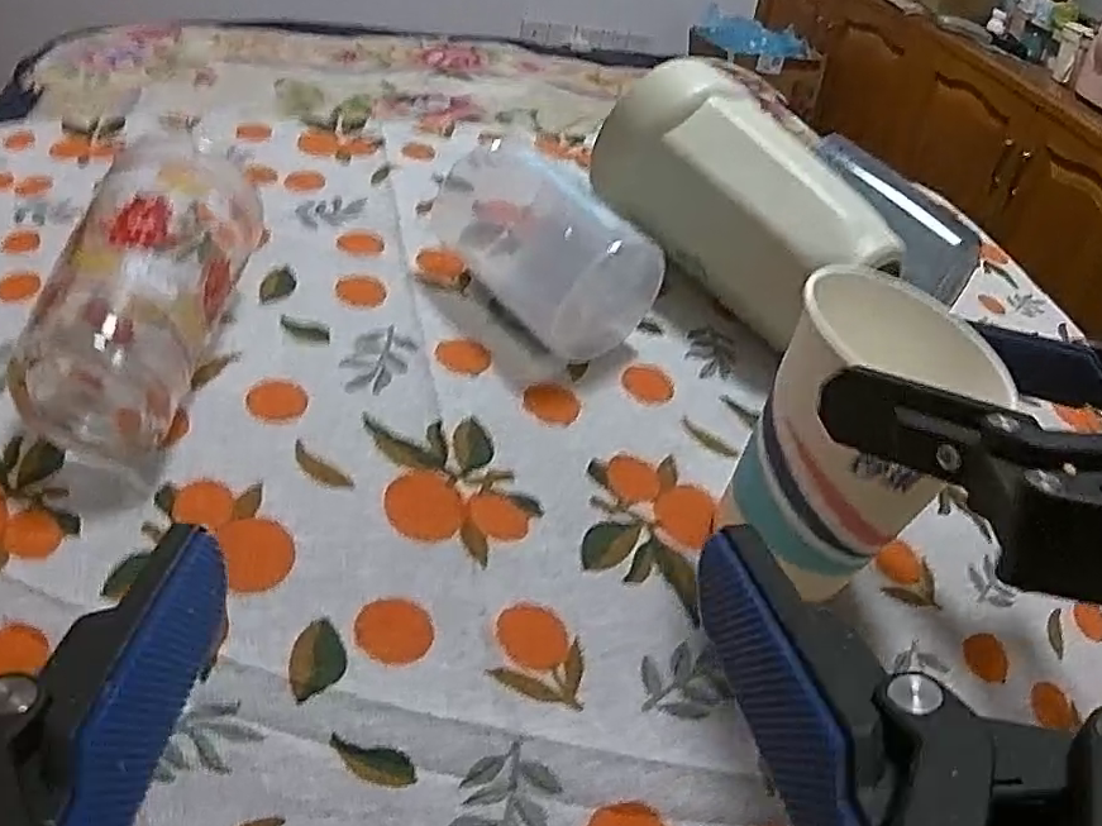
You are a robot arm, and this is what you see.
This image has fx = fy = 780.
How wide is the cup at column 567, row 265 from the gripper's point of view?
5.3 centimeters
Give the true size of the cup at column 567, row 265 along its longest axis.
9.4 centimeters
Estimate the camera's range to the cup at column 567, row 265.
27.2 centimeters
